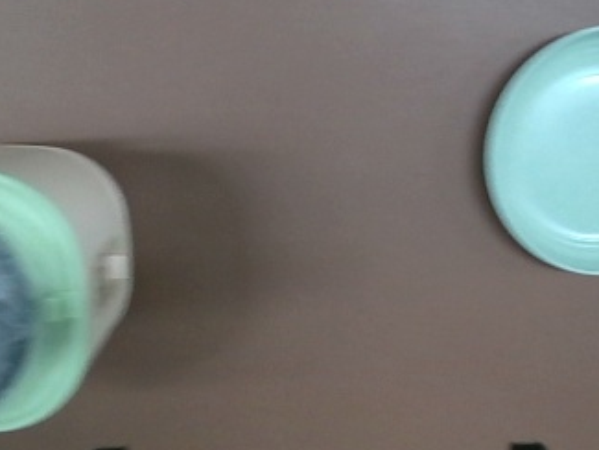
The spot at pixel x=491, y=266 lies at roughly 58.2 centimeters from the camera.
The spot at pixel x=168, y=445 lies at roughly 62.9 centimeters from the camera.
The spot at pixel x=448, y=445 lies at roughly 62.2 centimeters from the camera.
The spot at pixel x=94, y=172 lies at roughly 53.4 centimeters from the camera.
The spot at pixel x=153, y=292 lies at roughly 59.6 centimeters from the camera.
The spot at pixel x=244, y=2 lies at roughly 53.9 centimeters from the camera.
